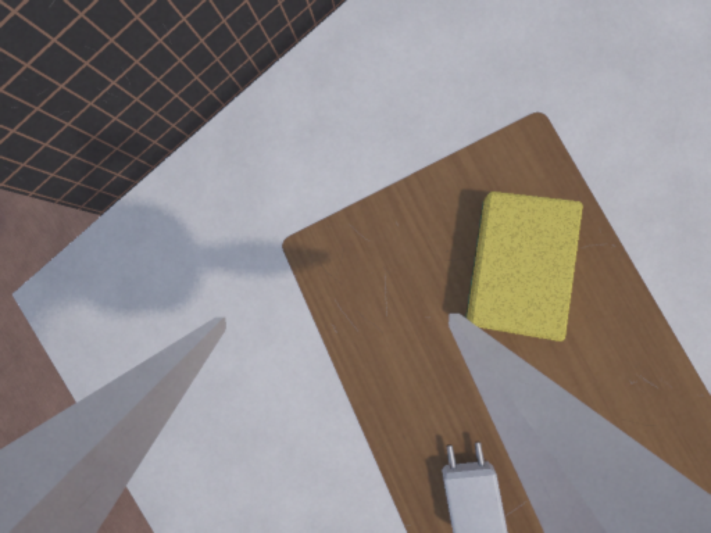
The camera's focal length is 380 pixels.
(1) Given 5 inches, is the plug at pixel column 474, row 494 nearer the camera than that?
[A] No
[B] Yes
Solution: A
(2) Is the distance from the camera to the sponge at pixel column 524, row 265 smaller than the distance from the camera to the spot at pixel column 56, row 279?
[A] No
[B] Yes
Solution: B
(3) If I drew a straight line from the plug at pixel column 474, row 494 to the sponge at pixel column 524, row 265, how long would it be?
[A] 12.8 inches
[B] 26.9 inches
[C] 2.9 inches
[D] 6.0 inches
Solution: D
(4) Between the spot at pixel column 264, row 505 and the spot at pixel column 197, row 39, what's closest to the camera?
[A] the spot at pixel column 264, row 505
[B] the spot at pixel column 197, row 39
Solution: A
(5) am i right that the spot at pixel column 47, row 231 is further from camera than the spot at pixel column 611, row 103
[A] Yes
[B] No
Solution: A
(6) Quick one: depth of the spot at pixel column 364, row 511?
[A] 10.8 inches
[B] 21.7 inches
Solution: A
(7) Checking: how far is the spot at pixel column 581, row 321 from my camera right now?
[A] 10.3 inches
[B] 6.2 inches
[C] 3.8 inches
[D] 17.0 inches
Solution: A
